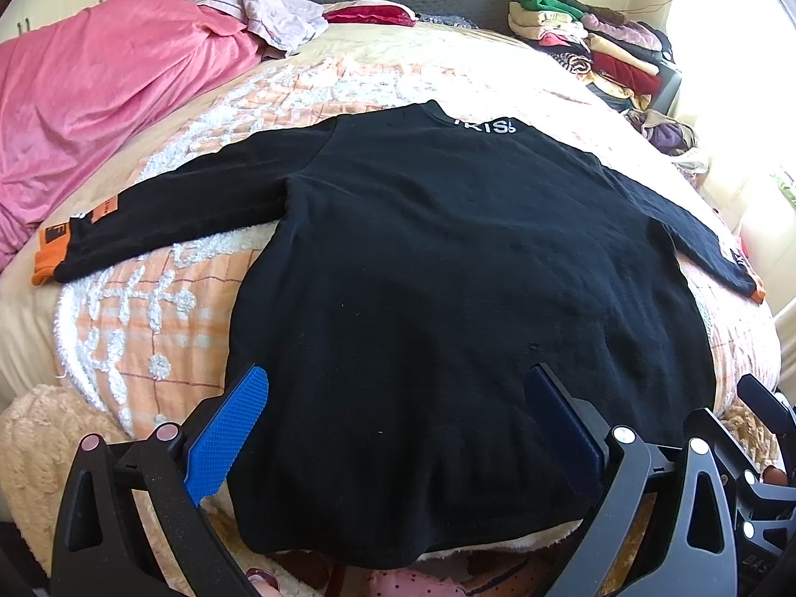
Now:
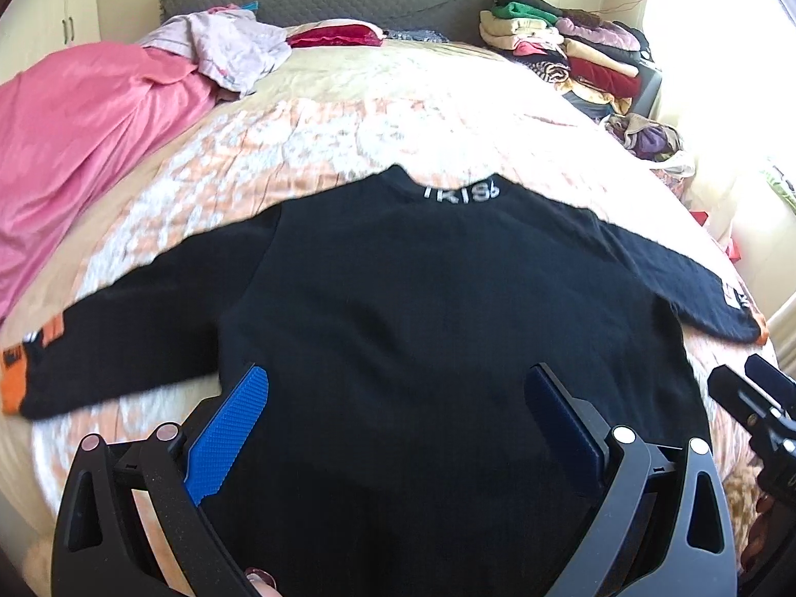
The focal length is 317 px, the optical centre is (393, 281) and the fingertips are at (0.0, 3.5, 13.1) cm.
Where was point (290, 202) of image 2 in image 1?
[345, 116]
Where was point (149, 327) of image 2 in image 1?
[214, 191]
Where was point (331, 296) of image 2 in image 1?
[380, 172]
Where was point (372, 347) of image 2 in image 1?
[414, 204]
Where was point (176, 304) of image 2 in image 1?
[242, 175]
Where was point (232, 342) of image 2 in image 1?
[296, 194]
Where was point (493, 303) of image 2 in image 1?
[509, 194]
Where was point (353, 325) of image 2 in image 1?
[398, 190]
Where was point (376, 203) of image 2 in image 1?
[416, 123]
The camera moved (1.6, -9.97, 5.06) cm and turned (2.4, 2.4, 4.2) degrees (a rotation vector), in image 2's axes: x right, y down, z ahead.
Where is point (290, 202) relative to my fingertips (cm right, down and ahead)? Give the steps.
Match in image 1: (345, 116)
Lens distortion: too large to triangulate
Depth ≈ 29.7 cm
Right of the camera ≈ -10.2 cm
Down from the camera ≈ -7.9 cm
From the fingertips = (right, down, depth) - fingertips = (-10.2, -7.9, 29.7) - (0.0, 3.5, 13.1) = (-10.2, -11.4, 16.6) cm
Between the fingers? no
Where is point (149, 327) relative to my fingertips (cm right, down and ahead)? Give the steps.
Match in image 1: (214, 191)
Lens distortion: too large to triangulate
Depth ≈ 20.3 cm
Right of the camera ≈ -20.2 cm
Down from the camera ≈ 3.8 cm
From the fingertips = (right, down, depth) - fingertips = (-20.2, 3.8, 20.3) - (0.0, 3.5, 13.1) = (-20.2, 0.3, 7.2) cm
Between the fingers? no
